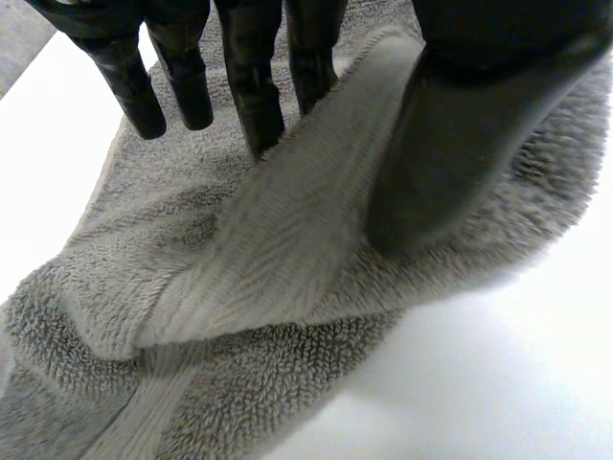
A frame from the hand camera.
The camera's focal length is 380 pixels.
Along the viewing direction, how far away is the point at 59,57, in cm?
Roughly 49.5 cm

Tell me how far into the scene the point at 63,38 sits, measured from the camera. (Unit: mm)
Roughly 527 mm

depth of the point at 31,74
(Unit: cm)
Roughly 50.9 cm

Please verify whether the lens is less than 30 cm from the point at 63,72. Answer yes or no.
No

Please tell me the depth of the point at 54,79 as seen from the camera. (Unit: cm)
Roughly 46.7 cm

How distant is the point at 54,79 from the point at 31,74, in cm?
Roughly 7.7 cm

